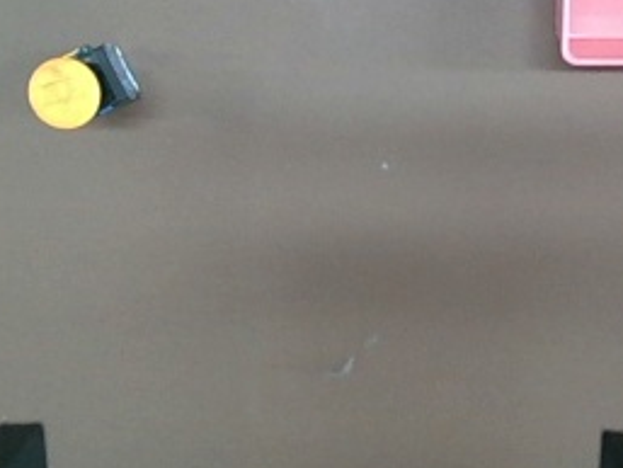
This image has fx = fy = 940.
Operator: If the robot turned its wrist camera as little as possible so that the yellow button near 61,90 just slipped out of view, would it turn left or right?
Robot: right
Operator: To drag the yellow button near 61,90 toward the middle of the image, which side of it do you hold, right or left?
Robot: right
